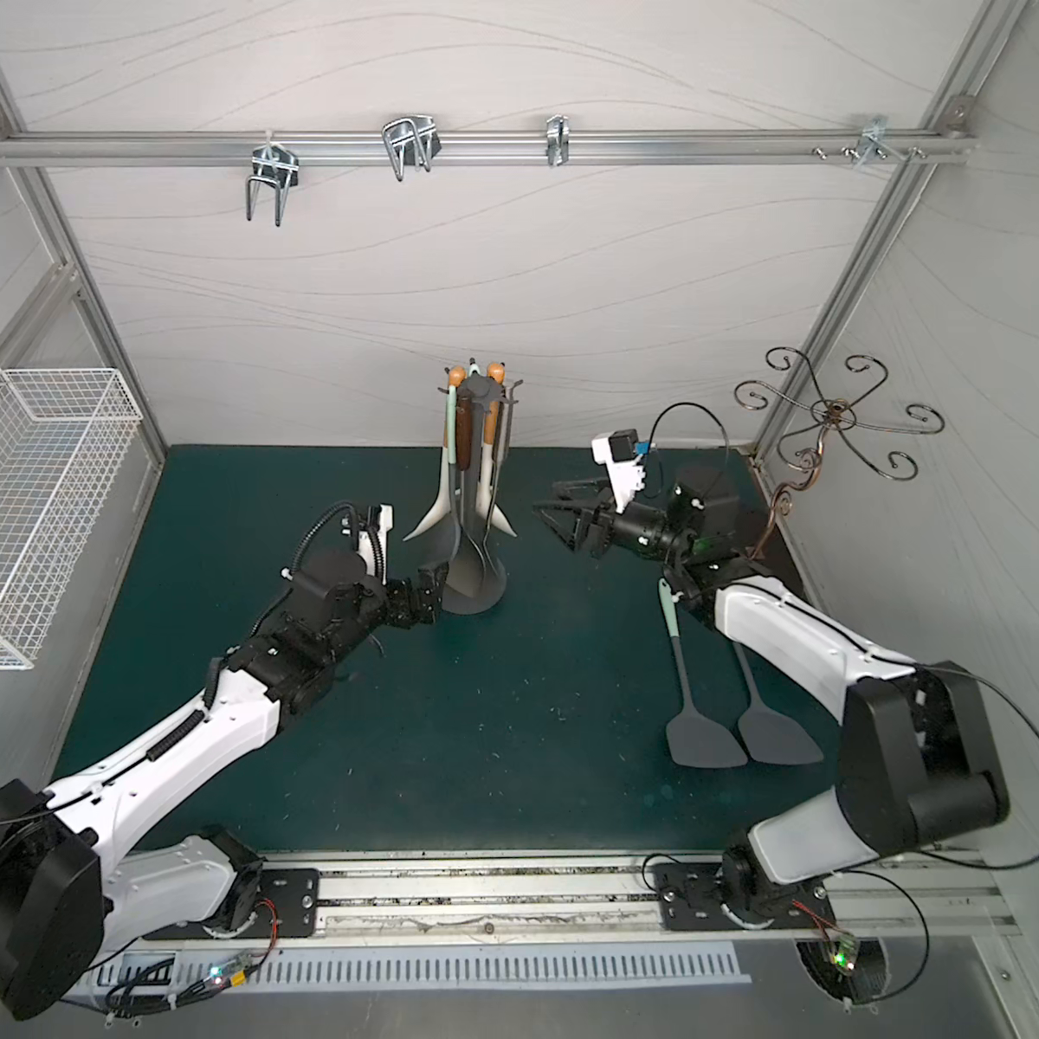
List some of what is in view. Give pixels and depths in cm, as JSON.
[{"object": "grey spatula mint handle", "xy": [694, 741], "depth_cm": 85.3}, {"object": "steel turner wood handle", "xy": [471, 391], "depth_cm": 73.7}, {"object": "copper mug tree stand", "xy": [811, 435], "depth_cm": 86.4}]
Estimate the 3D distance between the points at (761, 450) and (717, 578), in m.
0.716
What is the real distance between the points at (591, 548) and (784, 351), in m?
0.432
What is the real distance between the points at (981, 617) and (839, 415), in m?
0.298
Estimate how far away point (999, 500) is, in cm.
75.0
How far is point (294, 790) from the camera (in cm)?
83.9
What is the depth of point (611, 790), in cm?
83.6
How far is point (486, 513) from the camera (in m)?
0.933
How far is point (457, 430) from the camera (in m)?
0.756
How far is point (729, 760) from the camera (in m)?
0.827
